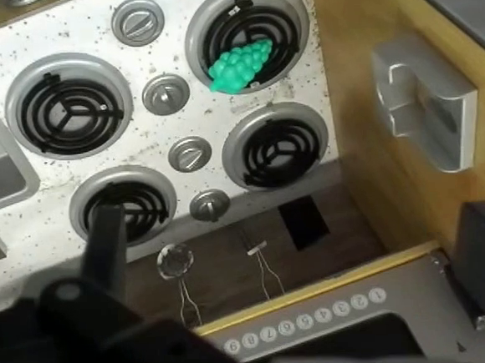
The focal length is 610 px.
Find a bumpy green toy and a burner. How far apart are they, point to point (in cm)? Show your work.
Bumpy green toy: pixel (241, 62), depth ≈ 61.1 cm
Burner: pixel (70, 112), depth ≈ 65.2 cm
Offset across the image ≈ 18.4 cm
Depth offset = 65.2 − 61.1 = 4.1 cm
Total distance = √(offset across the image² + depth offset²) = √(18.4² + 4.1²) = 18.9 cm
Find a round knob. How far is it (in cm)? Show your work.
Location: (137, 16)
Edges: (112, 22), (163, 22)
Apparent span = 163 − 112 = 51 px
Actual span ≈ 5.0 cm
Depth = focal length × actual span ÷ apparent span = 610 × 5.0 ÷ 51 = 59.8 cm
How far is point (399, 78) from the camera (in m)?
0.426
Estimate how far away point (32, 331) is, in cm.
11.1
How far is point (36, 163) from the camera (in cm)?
69.7
